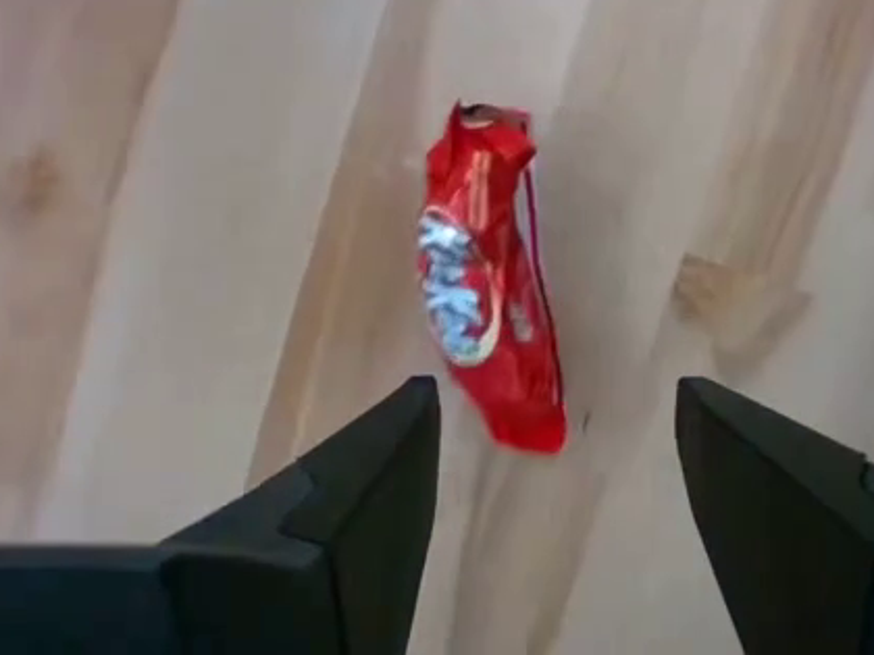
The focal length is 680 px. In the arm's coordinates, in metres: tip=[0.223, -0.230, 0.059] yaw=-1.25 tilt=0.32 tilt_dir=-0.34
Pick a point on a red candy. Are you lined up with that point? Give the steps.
Red candy: at (481, 281)
Where the gripper would land: (510, 356)
Gap right in the image ≈ -0.007 m
Gap up in the image ≈ 0.017 m
Image right, in the arm's axes = (cos(yaw), sin(yaw)) = (cos(-1.25), sin(-1.25)) = (0.315, -0.949)
Image up, in the arm's axes = (-sin(yaw), cos(yaw)) = (0.949, 0.315)
Move = gap right × image right + gap up × image up = -0.007 × (0.315, -0.949) + 0.017 × (0.949, 0.315) = (0.014, 0.012) m
Target = tip + move = (0.223, -0.230) + (0.014, 0.012) = (0.237, -0.218) m
Distance to move = √(0.014² + 0.012²) = 0.018 m
Lined up (within 0.02 m)? 0.018 < 0.02, so yes
